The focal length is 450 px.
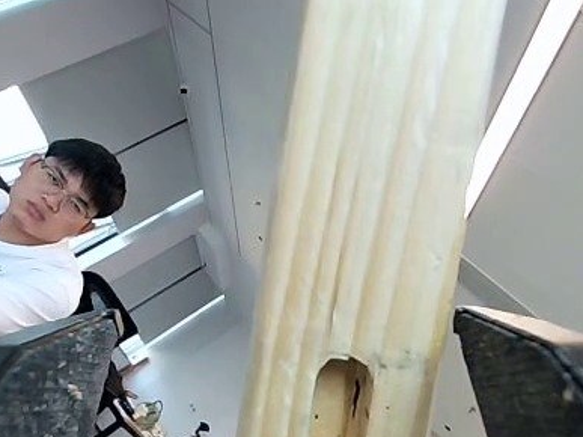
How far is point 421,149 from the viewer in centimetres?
8.5

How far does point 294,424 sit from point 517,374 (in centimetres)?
3.9

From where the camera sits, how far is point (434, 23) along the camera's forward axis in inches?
3.44

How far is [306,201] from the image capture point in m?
0.083

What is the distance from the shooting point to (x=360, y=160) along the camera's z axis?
8.4cm

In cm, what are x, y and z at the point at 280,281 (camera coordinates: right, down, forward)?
(-0.2, 1.1, 8.1)

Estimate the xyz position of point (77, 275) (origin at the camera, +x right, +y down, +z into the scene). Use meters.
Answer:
(-0.511, 0.134, 1.067)

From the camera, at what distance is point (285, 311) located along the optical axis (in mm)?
81

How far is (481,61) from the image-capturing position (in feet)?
0.289

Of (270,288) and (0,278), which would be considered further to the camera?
(0,278)

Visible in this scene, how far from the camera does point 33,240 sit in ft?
3.365

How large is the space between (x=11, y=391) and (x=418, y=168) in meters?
0.073

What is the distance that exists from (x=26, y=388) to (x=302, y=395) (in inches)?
1.76

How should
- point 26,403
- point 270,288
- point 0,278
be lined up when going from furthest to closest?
point 0,278 → point 270,288 → point 26,403

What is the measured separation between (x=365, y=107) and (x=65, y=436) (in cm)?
7.7

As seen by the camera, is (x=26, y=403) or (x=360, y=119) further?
(x=360, y=119)

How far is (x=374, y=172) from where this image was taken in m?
0.084
